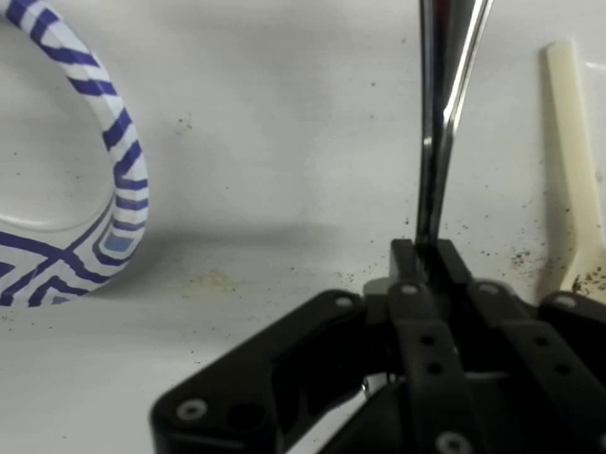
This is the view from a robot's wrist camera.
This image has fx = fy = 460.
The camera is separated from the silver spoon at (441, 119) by 5.5 in.
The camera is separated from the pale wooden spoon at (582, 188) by 7.6 in.
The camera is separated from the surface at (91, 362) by 11.8 in.
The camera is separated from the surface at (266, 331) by 4.3 in.
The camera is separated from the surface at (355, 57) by 7.2 in.
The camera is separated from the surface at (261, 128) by 8.1 in.
